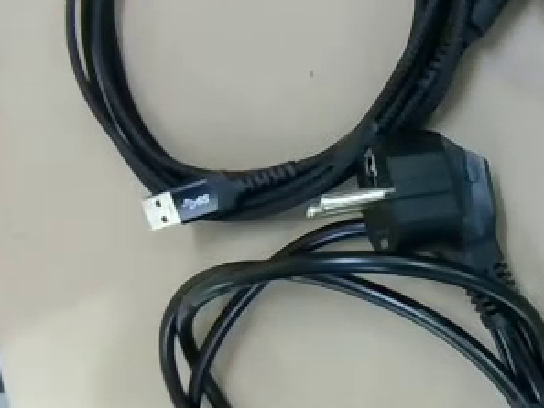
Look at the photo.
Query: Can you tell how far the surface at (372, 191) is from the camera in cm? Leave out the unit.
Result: 18.3
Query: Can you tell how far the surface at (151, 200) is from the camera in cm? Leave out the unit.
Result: 23.6
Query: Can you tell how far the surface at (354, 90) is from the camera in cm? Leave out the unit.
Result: 22.3
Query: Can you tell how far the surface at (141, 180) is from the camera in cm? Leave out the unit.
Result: 25.7
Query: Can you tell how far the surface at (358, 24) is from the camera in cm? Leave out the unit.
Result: 22.0
